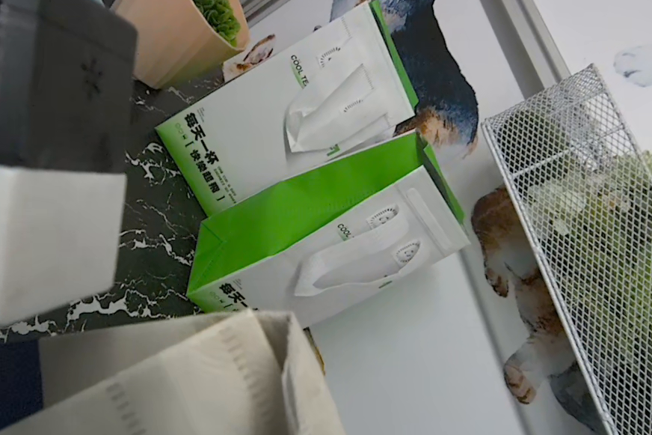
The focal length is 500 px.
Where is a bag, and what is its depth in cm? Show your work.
Pixel: (328, 98)
Edges: (185, 178), (398, 57)
Size in the image = √((398 − 185)² + (178 − 57)²) = 245 px
Physical size ≈ 26.2 cm
Distance from the camera = focal length × physical size ÷ size in the image = 500 × 26.2 ÷ 245 = 53.5 cm
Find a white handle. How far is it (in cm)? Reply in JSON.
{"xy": [328, 260], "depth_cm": 45.6}
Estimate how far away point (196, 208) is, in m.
0.580
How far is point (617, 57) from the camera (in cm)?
56.0
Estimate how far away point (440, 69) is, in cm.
65.5
